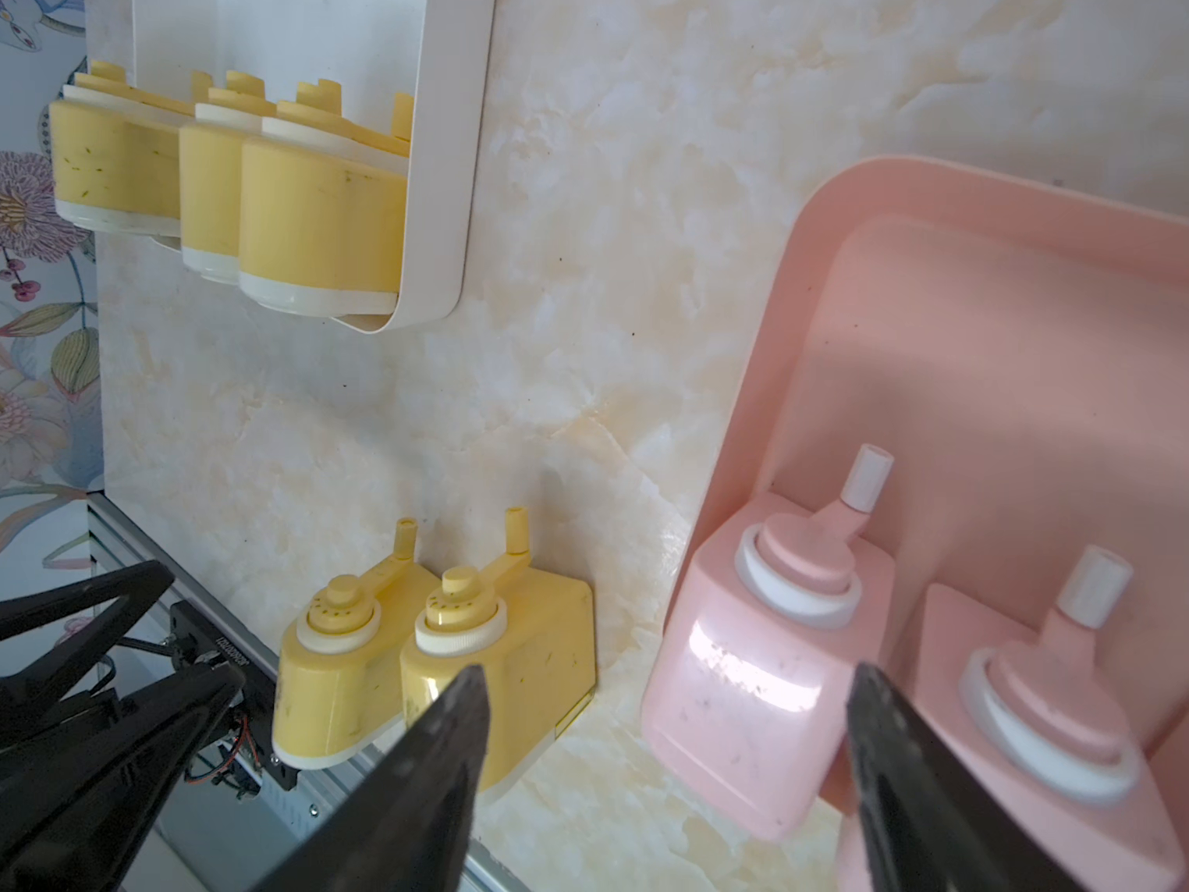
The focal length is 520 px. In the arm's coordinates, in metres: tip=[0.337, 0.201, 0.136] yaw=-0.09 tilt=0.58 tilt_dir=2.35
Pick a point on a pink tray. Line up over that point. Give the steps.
Pink tray: at (1072, 320)
Spot straight below the gripper: (750, 596)
Gap right in the picture ~ 0.077 m
Gap up in the picture ~ 0.069 m
Picture right, in the arm's axes = (cos(yaw), sin(yaw)) = (cos(-0.09), sin(-0.09)) = (0.996, -0.090)
Picture up, in the arm's axes = (-sin(yaw), cos(yaw)) = (0.090, 0.996)
Move = gap right * picture right + gap up * picture up = 0.077 * (0.996, -0.090) + 0.069 * (0.090, 0.996) = (0.083, 0.062) m
New position = tip + move = (0.337, 0.201) + (0.083, 0.062) = (0.420, 0.263) m
Distance to move = sqrt(0.083**2 + 0.062**2) = 0.104 m
Lined up already (within 0.02 m)? 0.104 >= 0.02, so no
